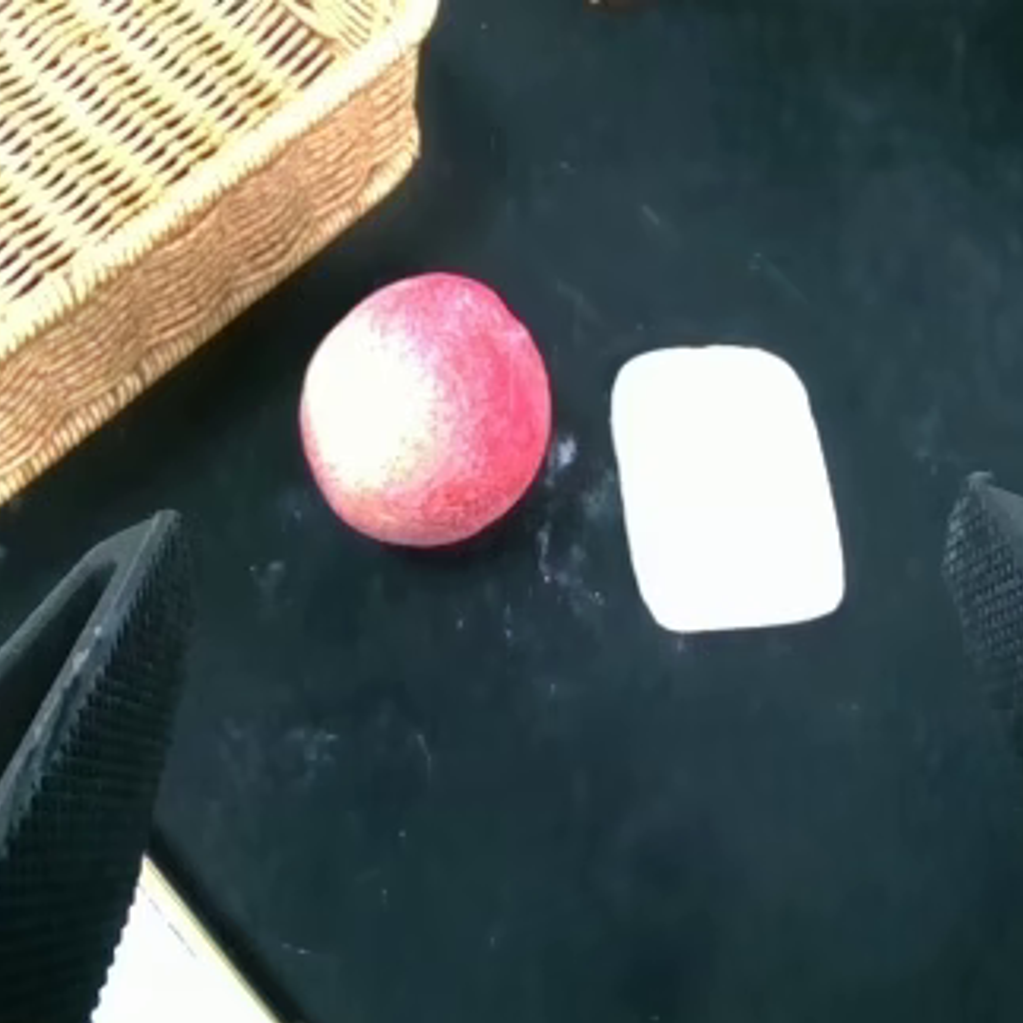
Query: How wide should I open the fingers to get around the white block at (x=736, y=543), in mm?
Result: 63
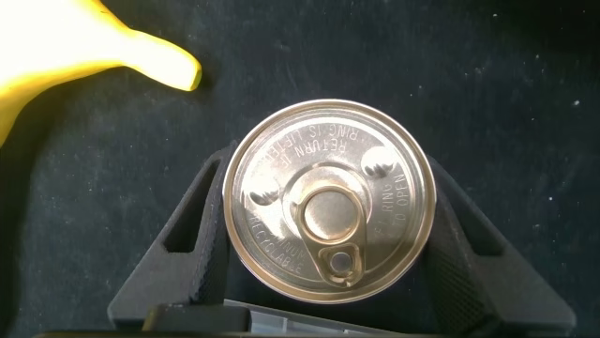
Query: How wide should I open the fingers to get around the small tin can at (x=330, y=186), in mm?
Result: 69
